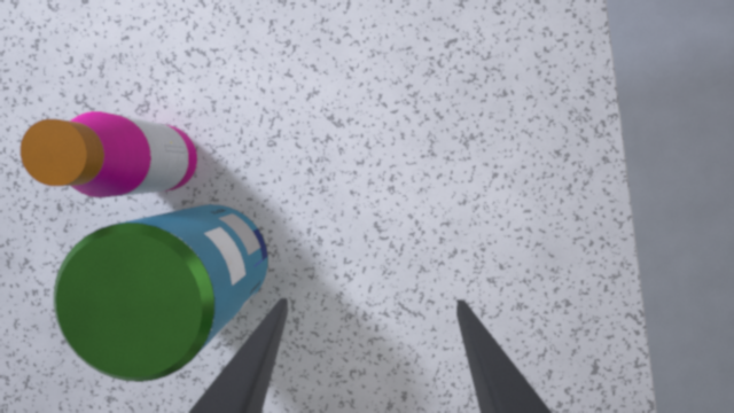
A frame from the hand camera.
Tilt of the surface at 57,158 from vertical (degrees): 90
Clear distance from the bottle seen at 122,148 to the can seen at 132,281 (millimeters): 16
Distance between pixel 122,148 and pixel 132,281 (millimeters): 68
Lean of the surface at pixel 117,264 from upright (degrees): 90
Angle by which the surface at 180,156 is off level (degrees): 90
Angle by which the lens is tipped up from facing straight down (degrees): 5
